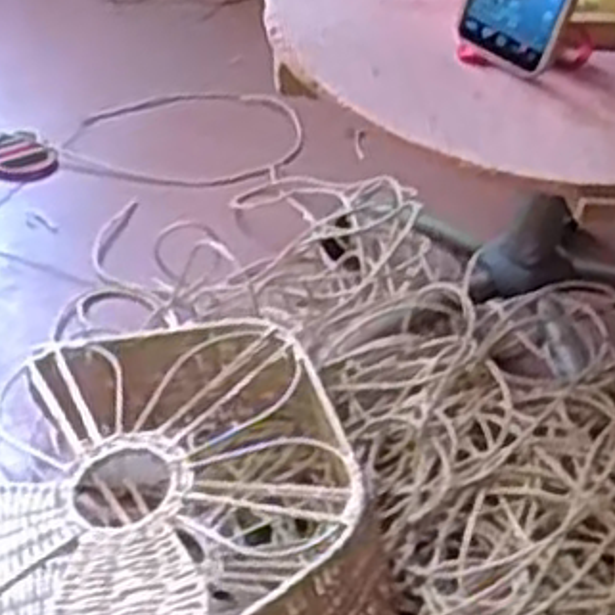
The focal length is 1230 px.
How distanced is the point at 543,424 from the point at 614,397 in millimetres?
58

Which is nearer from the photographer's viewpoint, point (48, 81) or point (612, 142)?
point (612, 142)

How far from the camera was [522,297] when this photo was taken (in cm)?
109.1

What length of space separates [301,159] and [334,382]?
432mm

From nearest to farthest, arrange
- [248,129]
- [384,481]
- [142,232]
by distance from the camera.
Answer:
[384,481] < [142,232] < [248,129]

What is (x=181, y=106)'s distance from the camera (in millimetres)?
1487

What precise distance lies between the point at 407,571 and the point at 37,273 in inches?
21.67

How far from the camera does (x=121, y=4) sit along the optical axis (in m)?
1.667

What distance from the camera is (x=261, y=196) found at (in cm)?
135.6

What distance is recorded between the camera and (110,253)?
1.283m

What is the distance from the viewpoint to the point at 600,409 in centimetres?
93.1

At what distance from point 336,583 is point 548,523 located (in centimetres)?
17.2

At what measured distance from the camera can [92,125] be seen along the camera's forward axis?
1465 mm

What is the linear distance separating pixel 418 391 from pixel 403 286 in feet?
0.602

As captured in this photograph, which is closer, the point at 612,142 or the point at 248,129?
the point at 612,142

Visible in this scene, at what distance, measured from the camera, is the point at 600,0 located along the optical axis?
92.3 centimetres

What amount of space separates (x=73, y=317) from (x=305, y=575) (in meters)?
0.495

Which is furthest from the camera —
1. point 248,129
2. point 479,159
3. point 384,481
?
point 248,129

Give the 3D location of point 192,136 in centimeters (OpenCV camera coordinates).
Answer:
(-13.6, -20.1, 145.0)

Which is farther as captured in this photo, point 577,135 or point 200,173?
point 200,173

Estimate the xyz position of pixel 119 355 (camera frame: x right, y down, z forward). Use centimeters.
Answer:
(-15.1, 3.8, 99.0)

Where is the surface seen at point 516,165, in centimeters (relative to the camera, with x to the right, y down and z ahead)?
(13.4, -9.1, 78.7)

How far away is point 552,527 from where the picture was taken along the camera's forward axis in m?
0.891
